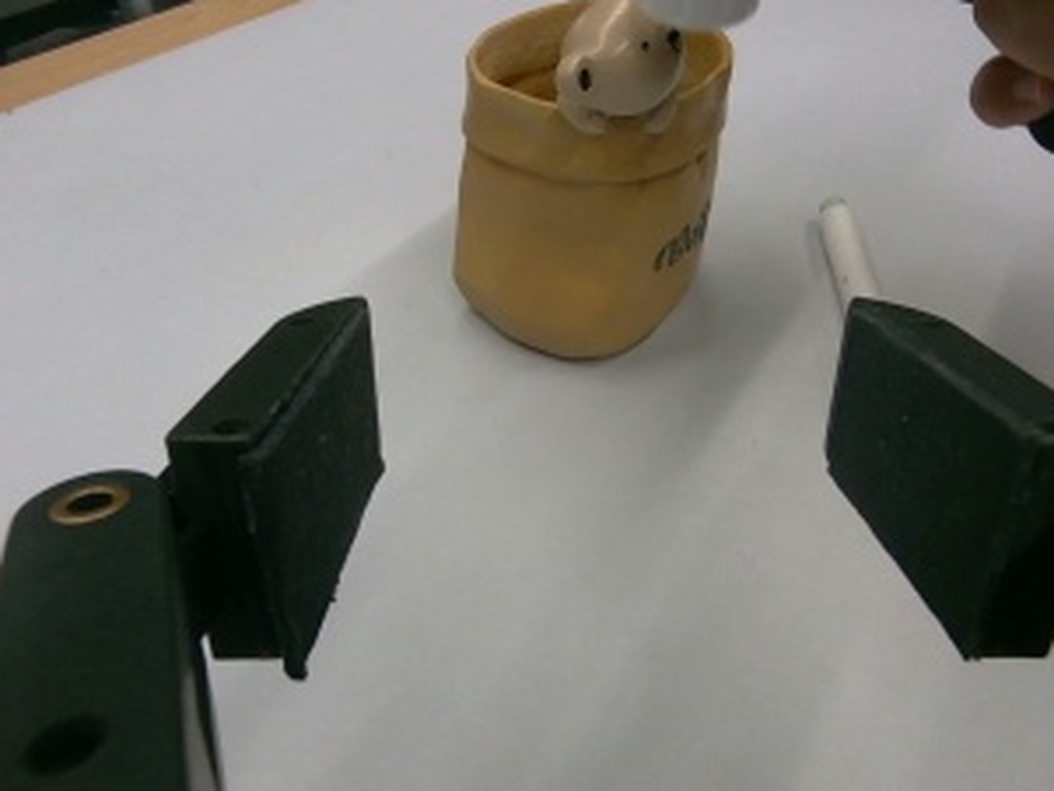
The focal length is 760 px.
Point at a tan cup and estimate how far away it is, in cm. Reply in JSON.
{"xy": [583, 225], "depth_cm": 19.9}
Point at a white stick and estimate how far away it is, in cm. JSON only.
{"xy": [856, 278], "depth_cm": 25.0}
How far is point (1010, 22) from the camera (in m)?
0.175
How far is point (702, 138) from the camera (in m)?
0.198
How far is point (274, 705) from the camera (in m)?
0.160
